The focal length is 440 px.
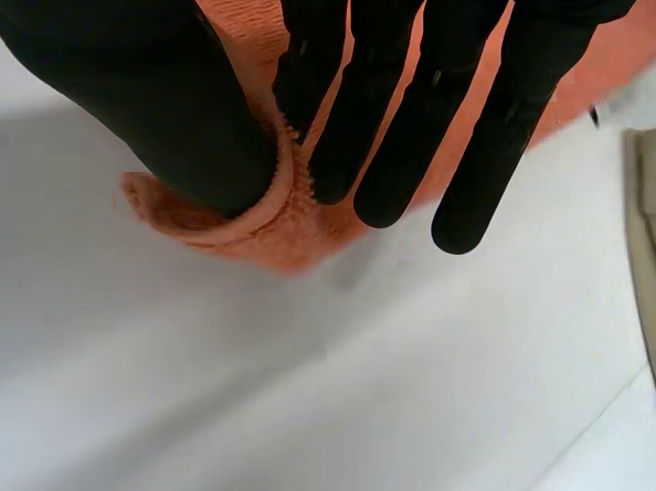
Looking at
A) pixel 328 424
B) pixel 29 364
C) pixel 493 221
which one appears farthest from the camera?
pixel 493 221

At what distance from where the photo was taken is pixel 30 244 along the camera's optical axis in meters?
0.133

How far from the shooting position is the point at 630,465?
258 millimetres

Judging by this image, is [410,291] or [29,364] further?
[410,291]

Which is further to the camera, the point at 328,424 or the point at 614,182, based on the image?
the point at 614,182

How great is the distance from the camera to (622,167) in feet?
0.973

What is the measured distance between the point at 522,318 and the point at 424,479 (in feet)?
0.325

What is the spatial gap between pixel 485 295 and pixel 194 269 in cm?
14.6

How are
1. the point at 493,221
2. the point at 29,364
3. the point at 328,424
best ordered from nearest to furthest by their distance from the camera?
1. the point at 29,364
2. the point at 328,424
3. the point at 493,221

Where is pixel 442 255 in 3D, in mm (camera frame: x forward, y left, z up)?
(214, -56, -5)

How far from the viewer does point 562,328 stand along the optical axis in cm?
24.9

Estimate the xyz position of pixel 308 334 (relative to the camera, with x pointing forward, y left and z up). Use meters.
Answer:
(0.173, 0.008, -0.035)

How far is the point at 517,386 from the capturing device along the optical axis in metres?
0.224

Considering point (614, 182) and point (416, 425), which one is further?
point (614, 182)

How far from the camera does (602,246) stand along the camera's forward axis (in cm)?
27.8

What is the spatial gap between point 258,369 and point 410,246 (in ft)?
0.294

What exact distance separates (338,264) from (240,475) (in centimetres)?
8.7

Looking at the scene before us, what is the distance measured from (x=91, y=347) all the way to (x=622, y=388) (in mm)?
291

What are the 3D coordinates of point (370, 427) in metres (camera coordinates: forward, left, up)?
(0.180, -0.018, -0.075)

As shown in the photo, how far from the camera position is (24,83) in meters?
0.139

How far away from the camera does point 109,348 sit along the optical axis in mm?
139

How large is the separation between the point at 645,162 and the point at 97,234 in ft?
1.027

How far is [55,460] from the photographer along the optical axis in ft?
0.419
